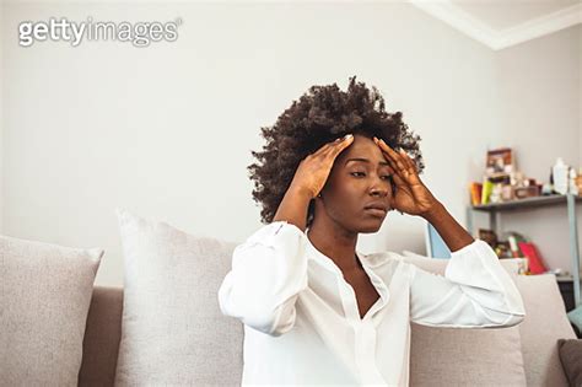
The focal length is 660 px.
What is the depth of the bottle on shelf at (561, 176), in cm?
365.8
